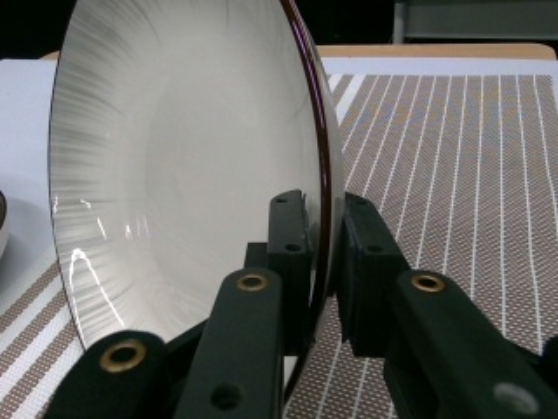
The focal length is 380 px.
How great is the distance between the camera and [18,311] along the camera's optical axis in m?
0.212

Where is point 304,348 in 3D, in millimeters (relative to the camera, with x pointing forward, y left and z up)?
(78, -5, -29)

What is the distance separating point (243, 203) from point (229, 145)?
0.023 m

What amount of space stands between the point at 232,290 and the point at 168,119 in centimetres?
12.5

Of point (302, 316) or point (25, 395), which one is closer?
point (302, 316)

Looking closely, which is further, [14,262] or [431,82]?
[431,82]

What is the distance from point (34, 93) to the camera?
0.473m

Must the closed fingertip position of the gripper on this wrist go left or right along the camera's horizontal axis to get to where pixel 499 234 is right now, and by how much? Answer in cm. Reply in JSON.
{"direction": "right", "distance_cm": 10.3}

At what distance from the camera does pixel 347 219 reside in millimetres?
90

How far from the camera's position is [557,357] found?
0.179ft

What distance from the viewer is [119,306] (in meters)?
0.181

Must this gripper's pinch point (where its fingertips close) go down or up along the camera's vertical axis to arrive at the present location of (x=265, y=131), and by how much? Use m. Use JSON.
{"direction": "up", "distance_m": 0.033}

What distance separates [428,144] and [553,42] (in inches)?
60.37

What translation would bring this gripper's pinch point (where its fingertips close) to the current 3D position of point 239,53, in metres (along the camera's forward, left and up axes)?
(0.017, 0.024, 0.060)

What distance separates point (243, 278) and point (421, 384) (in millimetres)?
36

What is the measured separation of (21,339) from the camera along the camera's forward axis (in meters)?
0.197

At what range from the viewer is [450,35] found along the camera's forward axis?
1450mm

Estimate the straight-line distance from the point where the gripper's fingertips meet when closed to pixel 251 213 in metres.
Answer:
0.037

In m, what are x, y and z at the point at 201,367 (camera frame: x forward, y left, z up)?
(0.051, 0.010, -0.021)

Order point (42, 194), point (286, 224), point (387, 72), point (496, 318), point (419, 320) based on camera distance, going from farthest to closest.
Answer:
point (387, 72), point (42, 194), point (496, 318), point (286, 224), point (419, 320)

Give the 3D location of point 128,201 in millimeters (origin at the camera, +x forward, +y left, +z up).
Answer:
(190, 75, 4)

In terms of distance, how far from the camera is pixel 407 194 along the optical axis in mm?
226

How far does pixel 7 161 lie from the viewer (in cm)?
35.1

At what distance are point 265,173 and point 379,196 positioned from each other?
11.6cm

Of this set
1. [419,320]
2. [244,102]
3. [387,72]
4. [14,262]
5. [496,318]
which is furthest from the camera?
[387,72]

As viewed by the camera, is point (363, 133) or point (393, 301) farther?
point (363, 133)

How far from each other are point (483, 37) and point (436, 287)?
166.7cm
